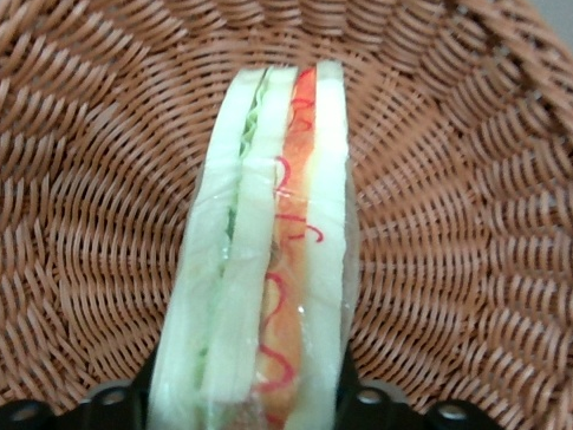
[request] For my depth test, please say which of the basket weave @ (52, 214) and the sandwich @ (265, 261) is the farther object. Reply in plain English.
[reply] Farther: the basket weave
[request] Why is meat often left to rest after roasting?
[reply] To keep it juicy
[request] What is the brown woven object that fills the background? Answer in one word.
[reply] Basket
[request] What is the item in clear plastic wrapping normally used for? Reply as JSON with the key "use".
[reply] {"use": "eating"}
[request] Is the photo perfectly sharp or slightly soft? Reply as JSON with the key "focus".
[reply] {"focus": "slightly soft"}
